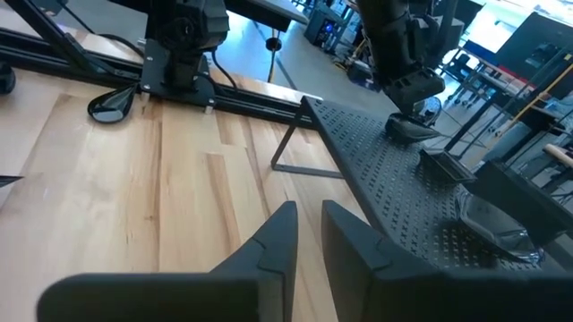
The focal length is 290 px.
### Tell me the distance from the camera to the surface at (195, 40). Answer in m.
The camera is 0.448 meters from the surface at (195, 40).

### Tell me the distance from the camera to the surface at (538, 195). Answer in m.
The camera is 1.912 meters from the surface at (538, 195).

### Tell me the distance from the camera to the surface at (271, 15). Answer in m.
The camera is 0.827 meters from the surface at (271, 15).

